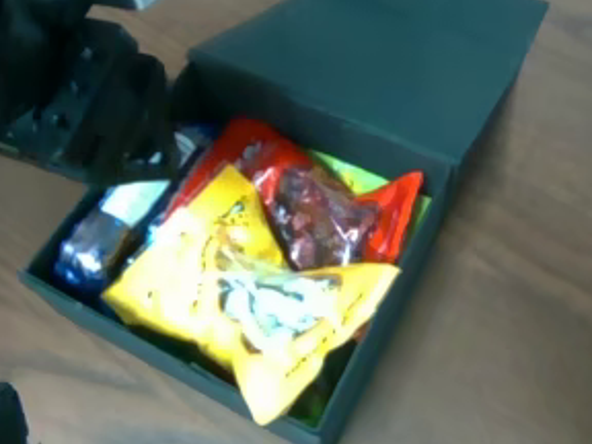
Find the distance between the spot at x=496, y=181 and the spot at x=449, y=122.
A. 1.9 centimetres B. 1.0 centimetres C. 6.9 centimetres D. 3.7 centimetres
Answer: C
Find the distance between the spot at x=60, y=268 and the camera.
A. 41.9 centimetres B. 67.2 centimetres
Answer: A
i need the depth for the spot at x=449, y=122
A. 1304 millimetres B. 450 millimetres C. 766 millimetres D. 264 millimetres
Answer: B
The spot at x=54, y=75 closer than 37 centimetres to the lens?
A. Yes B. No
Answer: A
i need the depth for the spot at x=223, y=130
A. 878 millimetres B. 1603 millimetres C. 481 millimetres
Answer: C
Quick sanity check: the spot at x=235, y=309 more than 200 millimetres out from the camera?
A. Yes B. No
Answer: A
